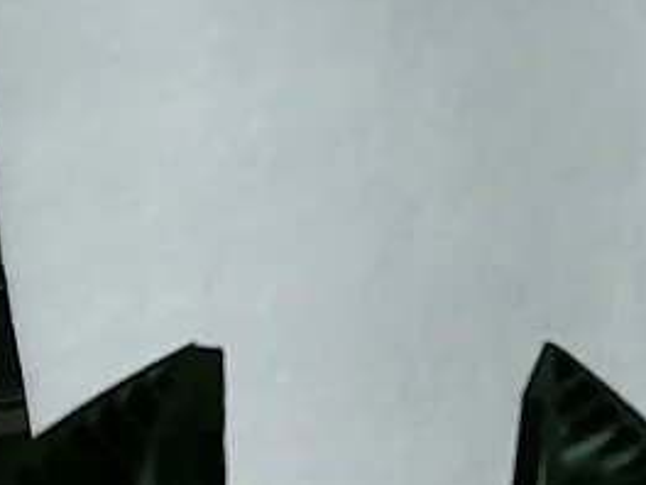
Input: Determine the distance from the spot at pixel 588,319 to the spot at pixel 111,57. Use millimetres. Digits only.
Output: 127
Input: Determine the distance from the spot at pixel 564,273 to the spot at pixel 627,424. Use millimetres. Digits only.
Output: 136
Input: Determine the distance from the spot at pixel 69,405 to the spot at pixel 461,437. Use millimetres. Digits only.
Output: 89
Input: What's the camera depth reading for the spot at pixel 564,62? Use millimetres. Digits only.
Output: 256
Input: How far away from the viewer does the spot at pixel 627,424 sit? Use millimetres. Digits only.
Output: 115
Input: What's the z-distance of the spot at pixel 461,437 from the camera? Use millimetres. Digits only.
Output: 244
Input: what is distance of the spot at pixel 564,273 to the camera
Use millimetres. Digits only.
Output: 248
